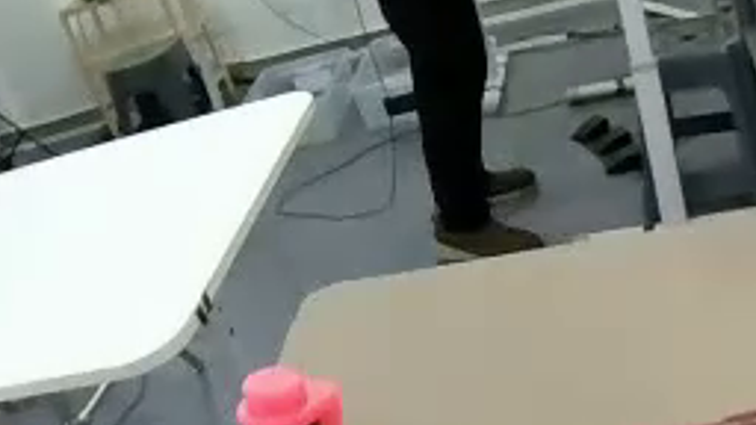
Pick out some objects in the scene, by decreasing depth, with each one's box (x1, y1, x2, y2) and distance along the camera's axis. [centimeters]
1. clear plastic bin: [245, 50, 363, 145], 393.8 cm
2. clear plastic bin: [348, 35, 505, 130], 378.5 cm

